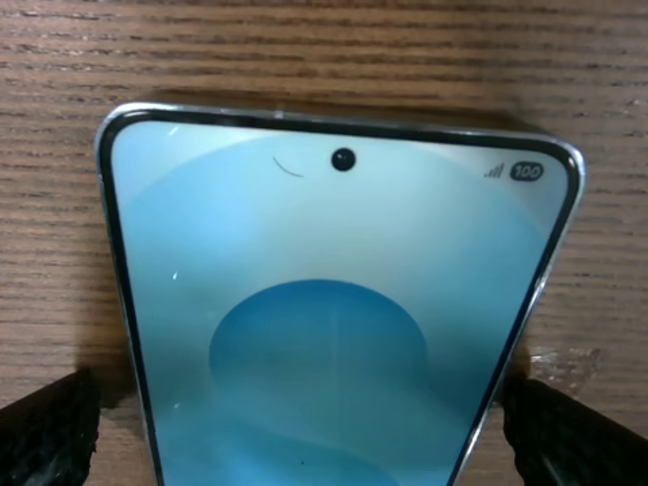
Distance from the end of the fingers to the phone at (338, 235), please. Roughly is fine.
44 mm
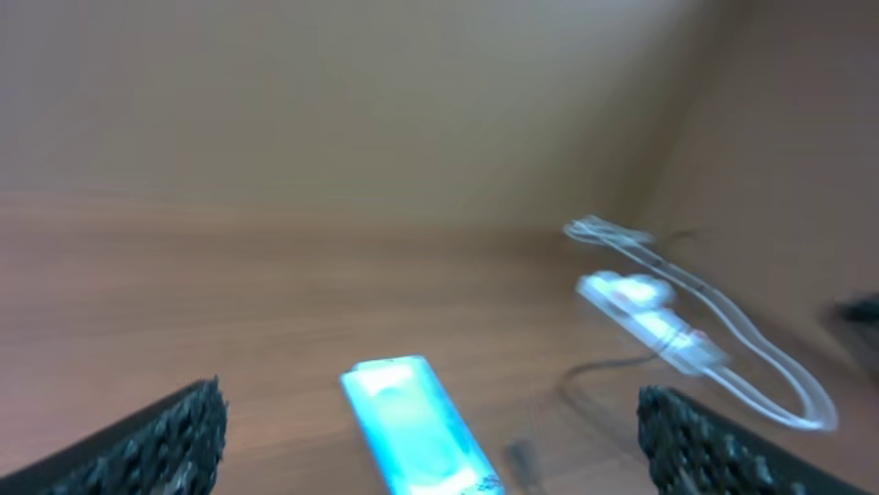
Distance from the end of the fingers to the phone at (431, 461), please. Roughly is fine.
262 mm
